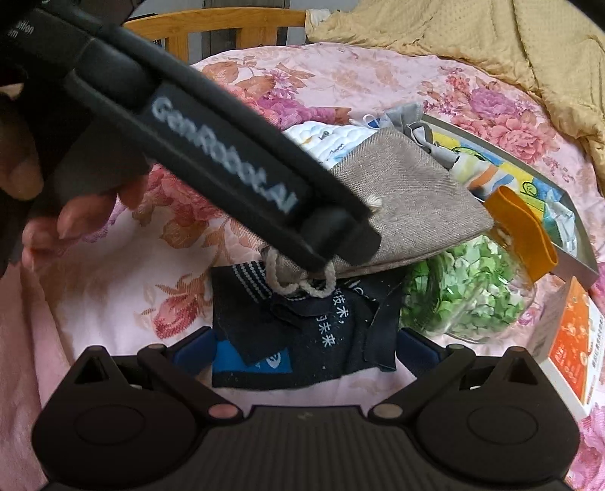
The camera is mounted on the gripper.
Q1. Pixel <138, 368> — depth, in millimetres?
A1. I'd estimate 76 mm.

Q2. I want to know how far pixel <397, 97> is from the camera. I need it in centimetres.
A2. That's 47.4 cm.

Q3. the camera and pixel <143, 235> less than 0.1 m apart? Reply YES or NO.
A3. NO

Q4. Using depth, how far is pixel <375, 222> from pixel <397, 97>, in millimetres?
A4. 463 mm or so.

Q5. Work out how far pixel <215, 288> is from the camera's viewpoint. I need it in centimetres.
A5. Depth: 17.5 cm.

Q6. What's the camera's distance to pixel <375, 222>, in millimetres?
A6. Roughly 162 mm.

